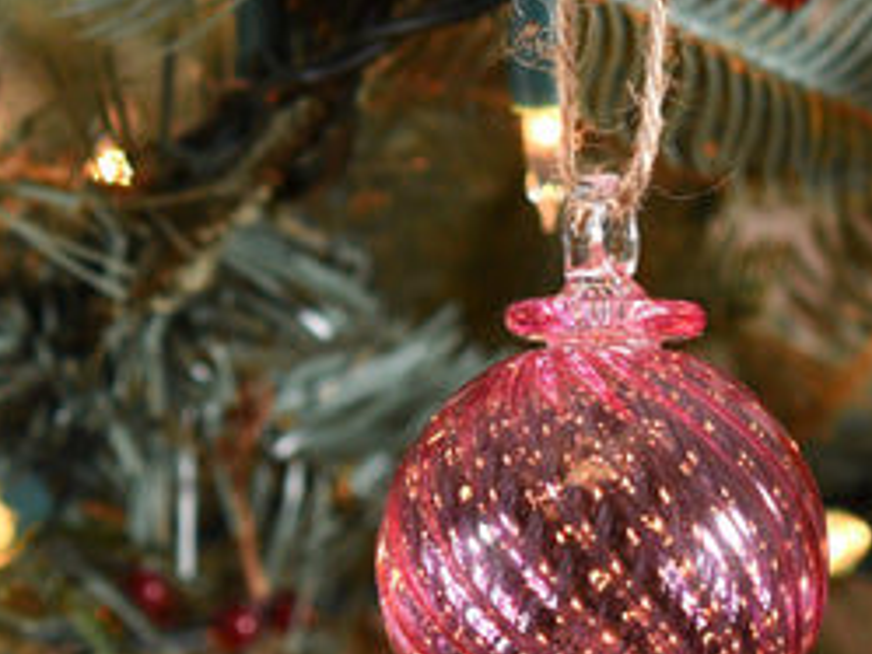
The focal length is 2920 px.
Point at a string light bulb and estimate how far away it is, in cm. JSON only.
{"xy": [537, 71], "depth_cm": 33.2}
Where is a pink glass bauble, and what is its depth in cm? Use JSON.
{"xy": [604, 568], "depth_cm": 31.1}
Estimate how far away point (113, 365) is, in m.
0.376
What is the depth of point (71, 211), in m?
0.361
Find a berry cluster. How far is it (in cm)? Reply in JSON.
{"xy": [222, 620], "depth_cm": 40.8}
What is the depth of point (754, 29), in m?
0.370
